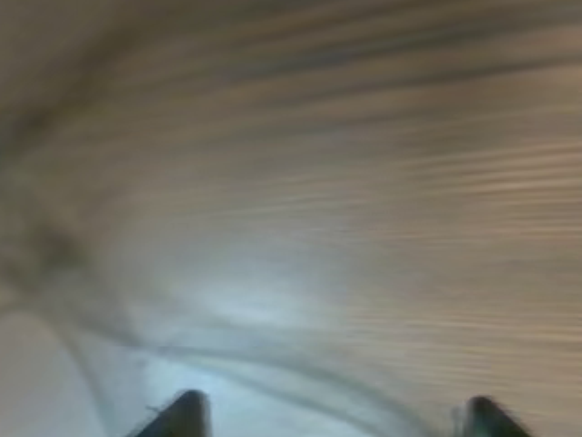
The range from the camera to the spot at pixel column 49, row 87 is 28.8 cm.
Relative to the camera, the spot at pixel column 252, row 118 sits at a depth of 20.8 cm.
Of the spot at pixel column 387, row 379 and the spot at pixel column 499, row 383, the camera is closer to the spot at pixel column 499, row 383.
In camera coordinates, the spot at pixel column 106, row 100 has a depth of 26.1 cm.
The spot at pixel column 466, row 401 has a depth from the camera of 18.2 cm.
